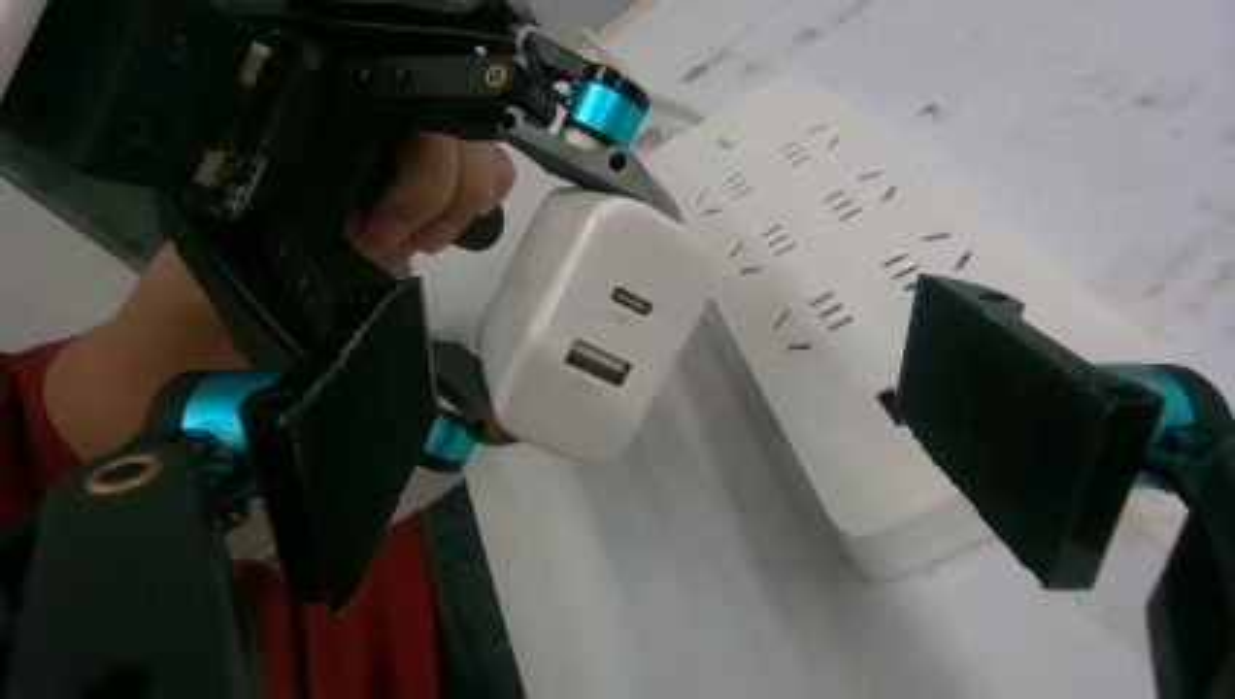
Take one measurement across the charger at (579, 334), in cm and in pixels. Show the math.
True span ≈ 5.1 cm
Edges: (521, 440), (650, 208)
Apparent span = sqrt((650 - 521)^2 + (440 - 208)^2) = 265 px
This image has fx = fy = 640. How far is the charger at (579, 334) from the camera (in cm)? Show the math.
Depth = focal length * true span / apparent span = 640 * 5.1 / 265 = 12.3 cm
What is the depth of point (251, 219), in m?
0.16
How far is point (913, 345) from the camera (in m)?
0.11
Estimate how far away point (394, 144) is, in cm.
18.3
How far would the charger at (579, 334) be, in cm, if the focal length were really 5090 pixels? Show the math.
Depth = focal length * true span / apparent span = 5090 * 5.1 / 265 = 98.0 cm
